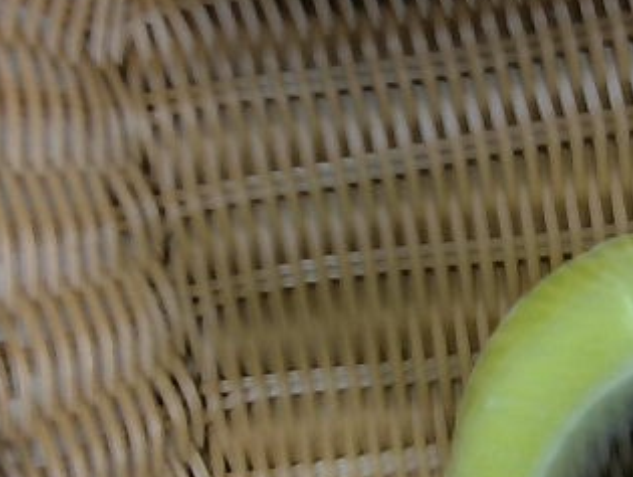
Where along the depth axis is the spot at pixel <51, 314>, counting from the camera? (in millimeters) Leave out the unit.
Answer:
208
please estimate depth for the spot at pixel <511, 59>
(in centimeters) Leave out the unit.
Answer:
21.6
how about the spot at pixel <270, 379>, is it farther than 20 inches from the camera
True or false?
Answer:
False
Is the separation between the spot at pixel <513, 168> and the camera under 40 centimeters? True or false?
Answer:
True
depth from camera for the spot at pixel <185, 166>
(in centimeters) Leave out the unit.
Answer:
23.1
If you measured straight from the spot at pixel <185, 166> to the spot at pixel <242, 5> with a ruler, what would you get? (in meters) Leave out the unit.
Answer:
0.041
